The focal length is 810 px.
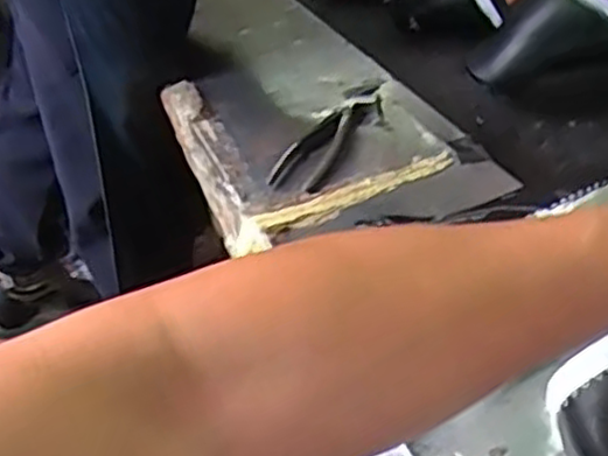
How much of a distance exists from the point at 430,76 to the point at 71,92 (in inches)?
16.69

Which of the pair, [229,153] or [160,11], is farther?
[160,11]

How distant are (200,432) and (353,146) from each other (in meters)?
0.562

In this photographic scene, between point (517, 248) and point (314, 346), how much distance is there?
9.3 centimetres

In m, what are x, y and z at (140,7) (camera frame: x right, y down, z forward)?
(-0.179, -0.242, 0.900)

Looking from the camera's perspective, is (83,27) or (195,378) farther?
(83,27)

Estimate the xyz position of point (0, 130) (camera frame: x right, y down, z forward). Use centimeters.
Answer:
(-48.0, -15.5, 130.8)

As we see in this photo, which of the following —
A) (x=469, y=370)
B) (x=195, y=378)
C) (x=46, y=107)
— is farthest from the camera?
(x=46, y=107)

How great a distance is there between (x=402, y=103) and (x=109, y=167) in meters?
0.399

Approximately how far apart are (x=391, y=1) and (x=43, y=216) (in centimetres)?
69.8

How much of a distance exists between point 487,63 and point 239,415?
2.133 ft

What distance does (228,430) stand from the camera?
27.6 centimetres

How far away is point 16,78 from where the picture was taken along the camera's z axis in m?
1.228

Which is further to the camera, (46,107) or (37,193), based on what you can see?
(37,193)

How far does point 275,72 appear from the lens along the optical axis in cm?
94.1

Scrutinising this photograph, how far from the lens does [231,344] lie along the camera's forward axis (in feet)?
0.942

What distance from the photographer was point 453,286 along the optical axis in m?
0.309

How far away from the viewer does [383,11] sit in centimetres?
112.0

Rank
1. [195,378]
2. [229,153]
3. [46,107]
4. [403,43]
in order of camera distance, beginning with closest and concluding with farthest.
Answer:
[195,378], [229,153], [46,107], [403,43]

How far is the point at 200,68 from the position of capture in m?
0.982

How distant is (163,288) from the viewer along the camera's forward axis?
303mm

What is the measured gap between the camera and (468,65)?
873 millimetres

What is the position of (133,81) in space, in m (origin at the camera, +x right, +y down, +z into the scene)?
(-0.197, -0.171, 0.950)
